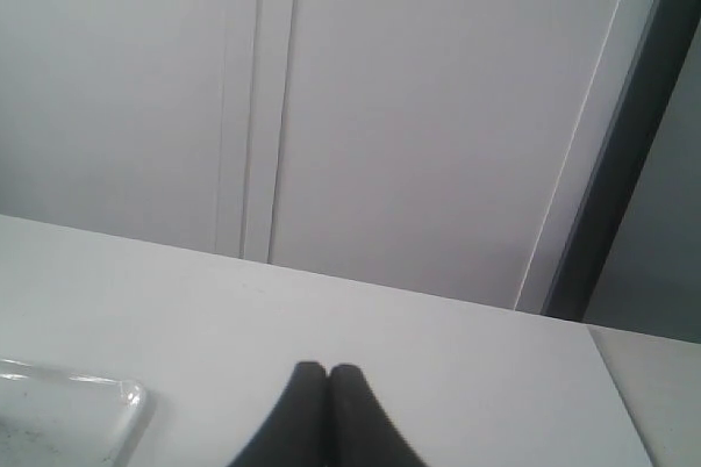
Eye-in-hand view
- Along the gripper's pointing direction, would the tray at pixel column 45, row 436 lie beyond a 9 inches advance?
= yes
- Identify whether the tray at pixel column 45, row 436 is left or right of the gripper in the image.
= left
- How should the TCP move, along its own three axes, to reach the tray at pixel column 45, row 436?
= left 9.1 inches, down 9.4 inches, forward 11.8 inches
